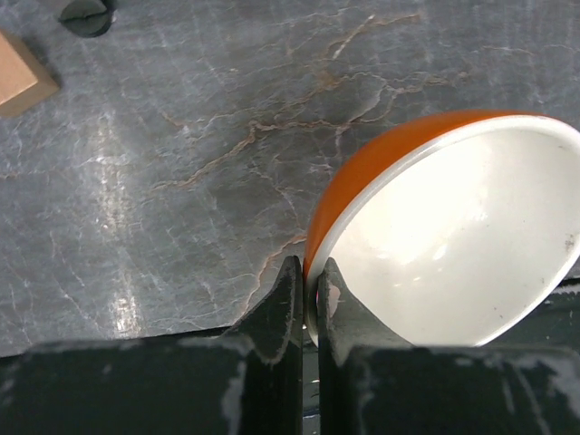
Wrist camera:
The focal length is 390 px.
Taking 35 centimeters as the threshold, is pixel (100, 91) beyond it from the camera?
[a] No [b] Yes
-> a
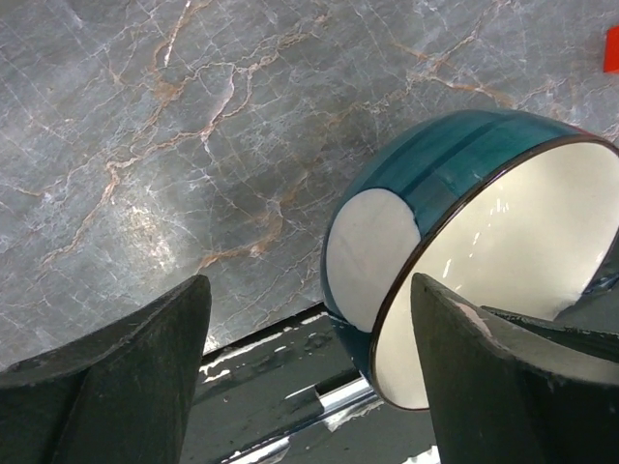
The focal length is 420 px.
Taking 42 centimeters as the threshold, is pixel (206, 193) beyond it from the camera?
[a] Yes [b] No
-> b
